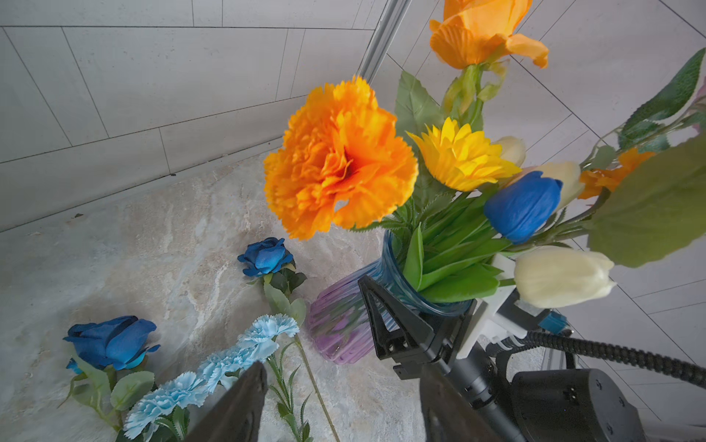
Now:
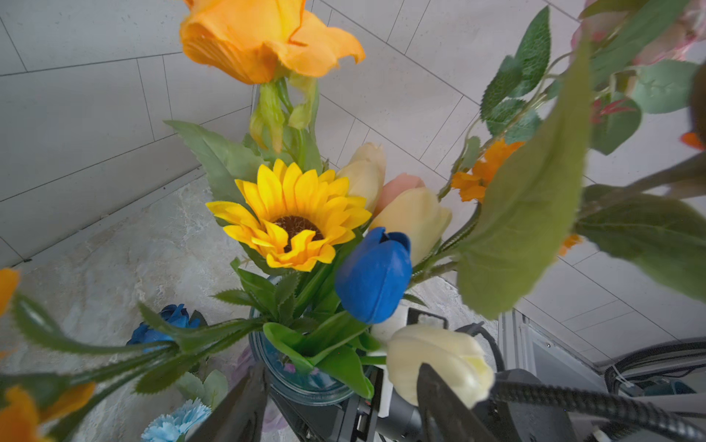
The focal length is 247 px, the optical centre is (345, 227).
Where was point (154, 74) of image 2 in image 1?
[295, 43]
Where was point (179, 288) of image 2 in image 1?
[275, 227]
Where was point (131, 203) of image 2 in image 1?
[245, 149]
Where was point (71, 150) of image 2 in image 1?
[224, 95]
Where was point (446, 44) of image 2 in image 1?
[565, 57]
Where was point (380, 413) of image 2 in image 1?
[460, 356]
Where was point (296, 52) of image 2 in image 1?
[514, 47]
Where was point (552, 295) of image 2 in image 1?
[612, 335]
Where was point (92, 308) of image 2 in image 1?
[214, 223]
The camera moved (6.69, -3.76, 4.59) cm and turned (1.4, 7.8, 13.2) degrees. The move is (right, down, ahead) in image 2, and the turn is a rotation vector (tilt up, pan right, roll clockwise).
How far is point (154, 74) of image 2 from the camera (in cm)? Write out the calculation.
Match in image 1: (295, 43)
Lens distortion: small, but non-square pixels can throw off triangulation
Depth ≈ 33.3 cm
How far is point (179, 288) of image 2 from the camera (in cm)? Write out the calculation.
Match in image 1: (275, 227)
Lens distortion: small
Without the rotation = (275, 227) rotated by (-1.4, -7.8, -13.2) degrees = (240, 254)
Shift in x = 240 − 179 = 61 px
Pixels from centre = 240 − 345 = -105 px
Depth = (focal length × move right − pixels from centre × move ahead) / shift = (247 × 6.69 − (-105) × 4.59) / 61 = (1652.43 − (-481.95)) / 61 = 2134.38 / 61 = 35.0 cm
